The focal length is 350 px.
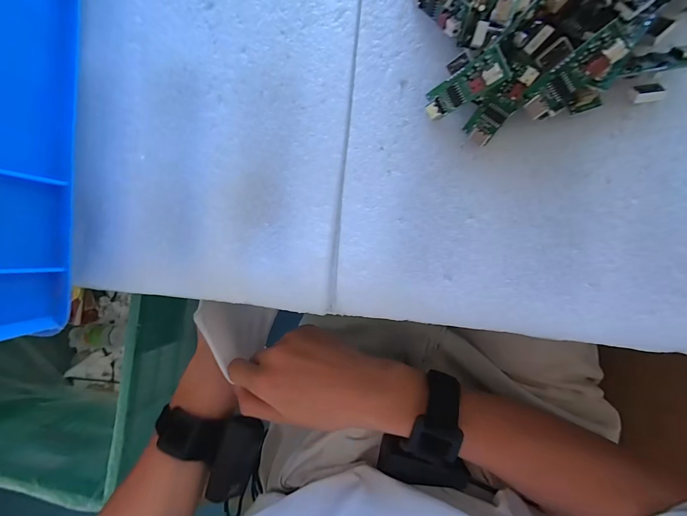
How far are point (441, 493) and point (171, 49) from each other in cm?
37.1

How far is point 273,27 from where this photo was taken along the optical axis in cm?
18.8

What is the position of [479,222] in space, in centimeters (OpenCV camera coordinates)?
(6.8, -1.7, 17.2)

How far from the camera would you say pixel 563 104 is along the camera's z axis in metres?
0.16

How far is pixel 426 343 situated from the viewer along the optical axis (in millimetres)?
335

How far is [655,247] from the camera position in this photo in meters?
0.16

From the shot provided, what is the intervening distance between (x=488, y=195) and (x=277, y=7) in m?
0.15

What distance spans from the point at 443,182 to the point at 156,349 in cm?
67.2

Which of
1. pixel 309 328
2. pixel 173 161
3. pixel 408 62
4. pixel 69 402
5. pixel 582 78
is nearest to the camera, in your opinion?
pixel 582 78

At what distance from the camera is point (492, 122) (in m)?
0.17

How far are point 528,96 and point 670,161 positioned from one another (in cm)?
7.4

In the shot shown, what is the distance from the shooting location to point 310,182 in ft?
0.61

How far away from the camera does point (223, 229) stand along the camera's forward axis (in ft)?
0.67

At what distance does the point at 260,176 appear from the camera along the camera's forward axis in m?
0.20

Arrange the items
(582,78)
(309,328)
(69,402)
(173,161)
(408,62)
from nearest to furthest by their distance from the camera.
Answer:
1. (582,78)
2. (408,62)
3. (173,161)
4. (309,328)
5. (69,402)

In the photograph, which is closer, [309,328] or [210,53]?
[210,53]

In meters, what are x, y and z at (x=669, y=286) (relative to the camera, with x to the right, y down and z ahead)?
(0.151, 0.013, 0.160)

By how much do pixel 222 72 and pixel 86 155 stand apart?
9.6cm

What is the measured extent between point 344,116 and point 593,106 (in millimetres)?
117

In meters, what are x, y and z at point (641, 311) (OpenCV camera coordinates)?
(0.140, 0.025, 0.163)

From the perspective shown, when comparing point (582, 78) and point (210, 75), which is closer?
point (582, 78)

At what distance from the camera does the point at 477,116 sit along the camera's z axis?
16.7 cm

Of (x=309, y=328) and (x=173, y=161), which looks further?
(x=309, y=328)
